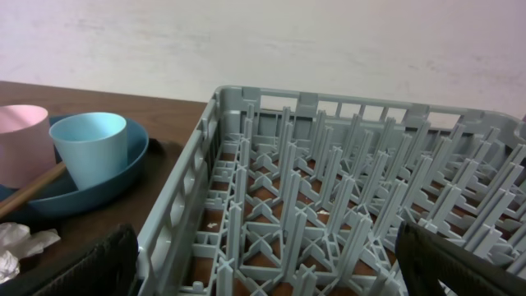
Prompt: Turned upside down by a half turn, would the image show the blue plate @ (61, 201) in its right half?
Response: yes

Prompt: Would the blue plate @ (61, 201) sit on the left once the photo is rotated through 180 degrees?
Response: no

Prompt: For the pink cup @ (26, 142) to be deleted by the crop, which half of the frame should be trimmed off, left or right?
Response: left

